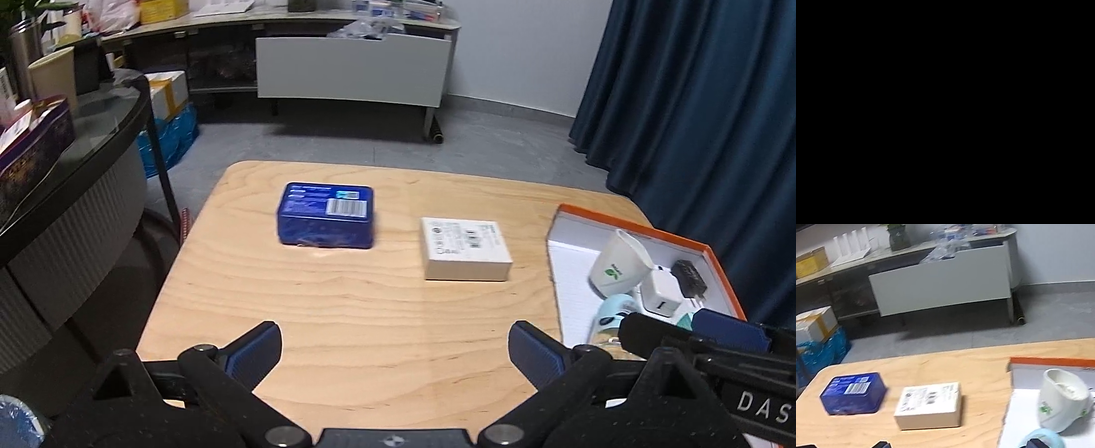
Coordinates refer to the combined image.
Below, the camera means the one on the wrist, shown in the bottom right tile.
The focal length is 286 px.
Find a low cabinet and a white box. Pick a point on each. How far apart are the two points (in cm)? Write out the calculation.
Low cabinet: pixel (945, 286), depth ≈ 116.5 cm
White box: pixel (928, 405), depth ≈ 33.8 cm
Difference in the image plane ≈ 42.3 cm
Depth difference = 116.5 − 33.8 = 82.7 cm
Total distance = √(difference in the image plane² + depth difference²) = √(42.3² + 82.7²) = 92.9 cm
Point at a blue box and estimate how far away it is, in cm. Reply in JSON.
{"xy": [853, 393], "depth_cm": 37.9}
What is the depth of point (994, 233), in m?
1.153
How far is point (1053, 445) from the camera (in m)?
0.232
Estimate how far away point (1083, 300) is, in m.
1.463
